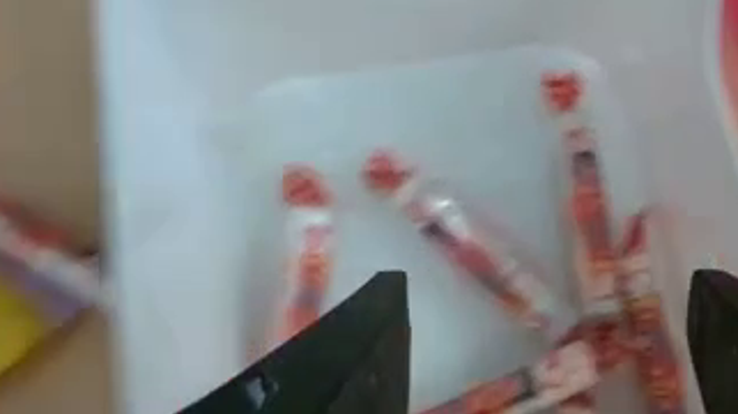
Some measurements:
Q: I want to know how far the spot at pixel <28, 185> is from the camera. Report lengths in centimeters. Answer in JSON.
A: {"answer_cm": 23.3}
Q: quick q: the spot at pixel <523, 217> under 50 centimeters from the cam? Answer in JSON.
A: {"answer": true}
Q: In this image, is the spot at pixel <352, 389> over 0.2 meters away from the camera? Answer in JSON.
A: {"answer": false}
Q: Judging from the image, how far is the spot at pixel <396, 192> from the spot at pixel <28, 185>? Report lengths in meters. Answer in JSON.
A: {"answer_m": 0.105}
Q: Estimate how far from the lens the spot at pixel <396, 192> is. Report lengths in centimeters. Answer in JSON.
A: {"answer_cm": 21.7}
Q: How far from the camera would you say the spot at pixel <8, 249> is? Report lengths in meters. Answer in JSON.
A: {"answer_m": 0.217}
